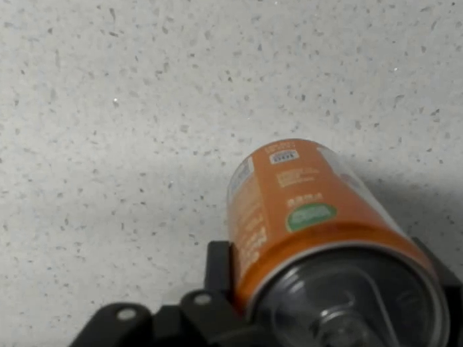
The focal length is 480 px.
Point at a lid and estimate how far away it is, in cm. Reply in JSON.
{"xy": [351, 308], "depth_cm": 12.9}
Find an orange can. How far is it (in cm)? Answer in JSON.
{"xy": [337, 284], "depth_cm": 12.8}
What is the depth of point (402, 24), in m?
0.221
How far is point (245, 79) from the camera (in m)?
0.231
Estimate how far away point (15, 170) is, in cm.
24.9
